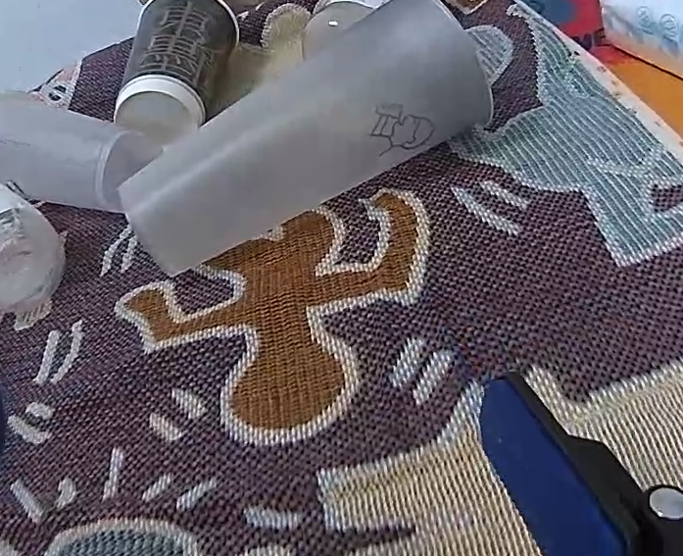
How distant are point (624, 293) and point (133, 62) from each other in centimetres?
35.9

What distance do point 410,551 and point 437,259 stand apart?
133 mm

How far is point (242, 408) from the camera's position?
0.804 ft

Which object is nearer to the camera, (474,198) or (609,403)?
(609,403)

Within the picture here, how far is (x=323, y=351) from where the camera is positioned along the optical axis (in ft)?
0.84

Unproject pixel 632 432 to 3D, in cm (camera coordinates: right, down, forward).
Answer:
(10.0, 5.4, 18.4)

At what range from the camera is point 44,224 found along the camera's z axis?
321mm

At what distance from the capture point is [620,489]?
0.08m

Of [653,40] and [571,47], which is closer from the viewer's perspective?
[653,40]

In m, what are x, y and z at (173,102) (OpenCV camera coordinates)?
(-0.110, -0.116, 0.377)

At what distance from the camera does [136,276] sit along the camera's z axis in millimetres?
329

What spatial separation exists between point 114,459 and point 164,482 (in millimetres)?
29

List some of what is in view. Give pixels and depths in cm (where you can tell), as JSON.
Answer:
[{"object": "clear jar", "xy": [1, 238]}, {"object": "patterned cloth", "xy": [339, 418], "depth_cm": 23.0}]

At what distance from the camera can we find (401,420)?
0.720ft

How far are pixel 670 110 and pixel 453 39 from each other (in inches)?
5.62

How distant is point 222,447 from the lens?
0.23 metres

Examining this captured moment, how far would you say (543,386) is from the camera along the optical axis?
210 millimetres
